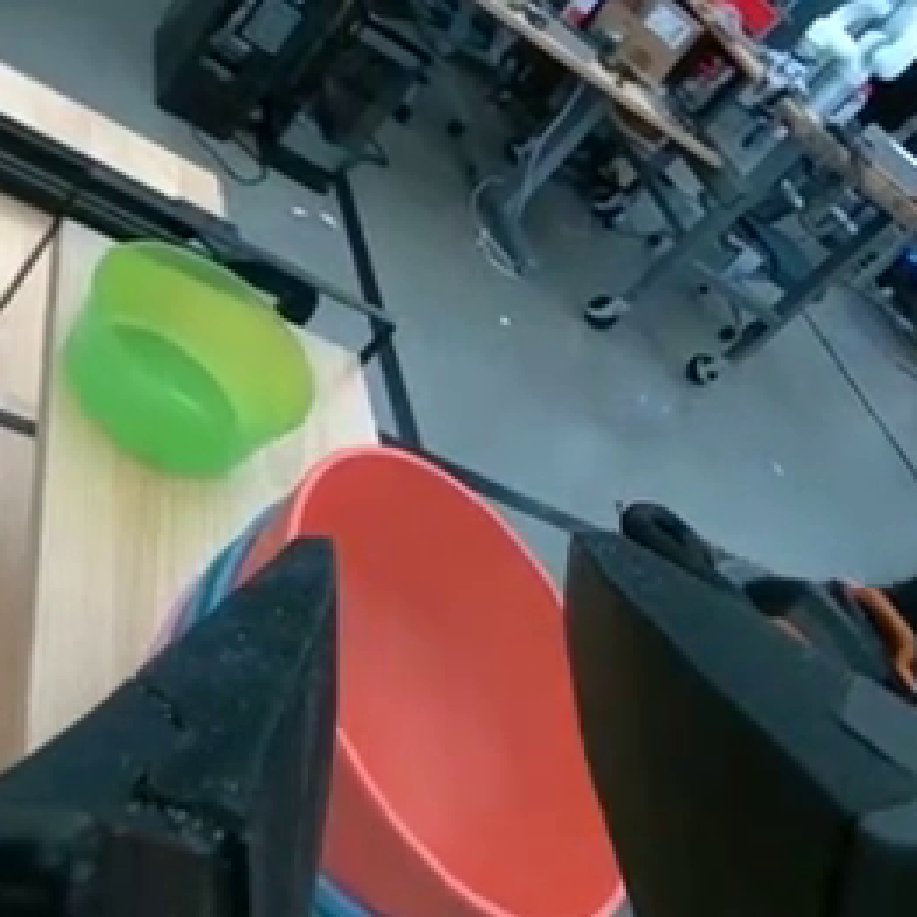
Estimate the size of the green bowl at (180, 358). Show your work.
Actual span ≈ 10.5 cm
Edge pixels: (95, 277), (261, 443)
Span in the image = sqrt((261 - 95)^2 + (443 - 277)^2) = 235 px
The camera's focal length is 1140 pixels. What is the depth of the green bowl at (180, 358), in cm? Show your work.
Distance = focal length * actual span / span in the image = 1140 * 10.5 / 235 = 50.9 cm
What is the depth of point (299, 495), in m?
0.319
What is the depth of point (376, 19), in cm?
313.4
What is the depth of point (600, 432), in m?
3.396
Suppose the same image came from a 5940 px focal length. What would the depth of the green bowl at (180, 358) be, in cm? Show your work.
Distance = focal length * actual span / span in the image = 5940 * 10.5 / 235 = 265.4 cm
